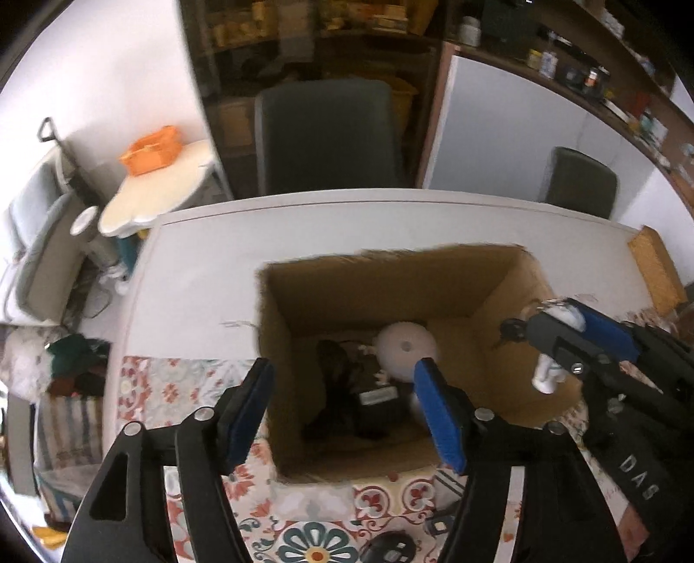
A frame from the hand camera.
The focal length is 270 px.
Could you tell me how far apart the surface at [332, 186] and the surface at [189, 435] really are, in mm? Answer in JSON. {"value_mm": 738}
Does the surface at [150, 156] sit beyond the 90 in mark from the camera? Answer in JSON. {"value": false}
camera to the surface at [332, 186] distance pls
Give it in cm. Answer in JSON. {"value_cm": 71.4}
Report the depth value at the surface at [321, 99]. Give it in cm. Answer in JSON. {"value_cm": 55.4}
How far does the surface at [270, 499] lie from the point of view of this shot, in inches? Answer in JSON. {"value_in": 8.7}
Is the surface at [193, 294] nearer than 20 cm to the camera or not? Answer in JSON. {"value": false}
